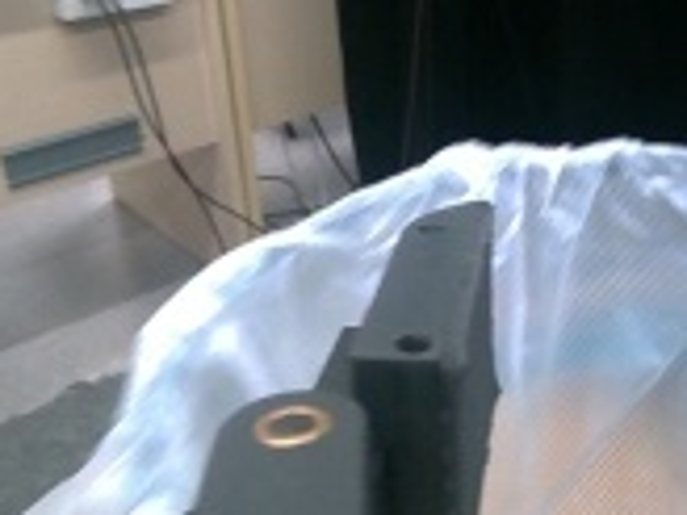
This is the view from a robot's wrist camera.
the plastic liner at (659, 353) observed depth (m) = 0.30
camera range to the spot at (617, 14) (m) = 1.29
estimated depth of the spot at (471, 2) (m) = 1.40
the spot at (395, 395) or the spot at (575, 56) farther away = spot at (575, 56)
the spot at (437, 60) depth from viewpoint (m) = 1.42
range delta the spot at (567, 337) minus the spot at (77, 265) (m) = -1.67
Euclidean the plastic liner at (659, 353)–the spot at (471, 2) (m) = 1.19
